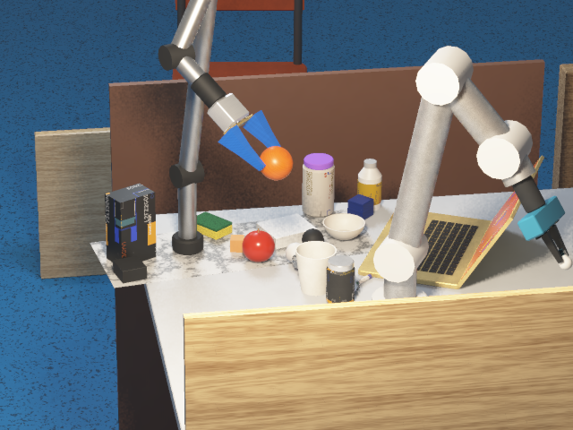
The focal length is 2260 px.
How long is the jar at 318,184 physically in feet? approximately 0.5 feet
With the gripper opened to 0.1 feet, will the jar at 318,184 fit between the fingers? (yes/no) no
